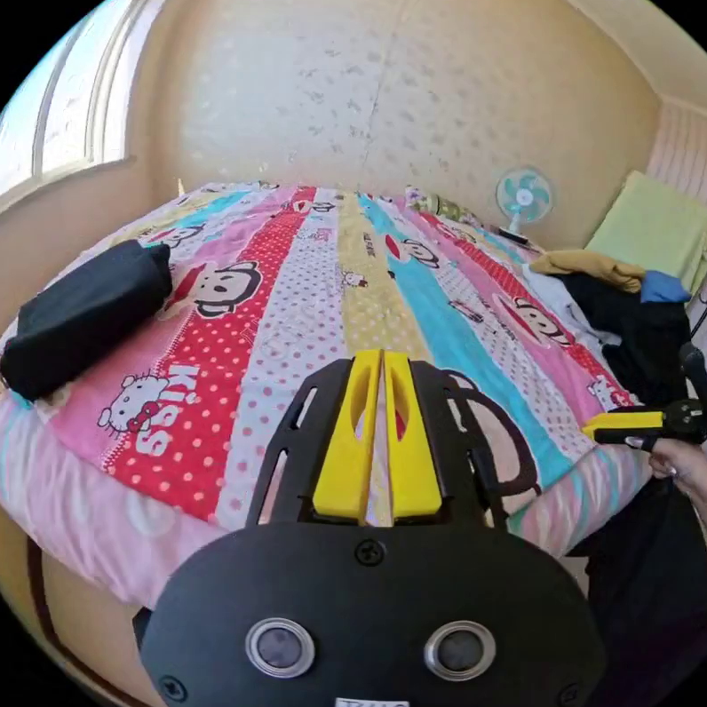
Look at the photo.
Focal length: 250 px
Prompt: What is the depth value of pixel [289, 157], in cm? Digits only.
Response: 138.3

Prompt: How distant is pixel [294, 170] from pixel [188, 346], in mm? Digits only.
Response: 1678

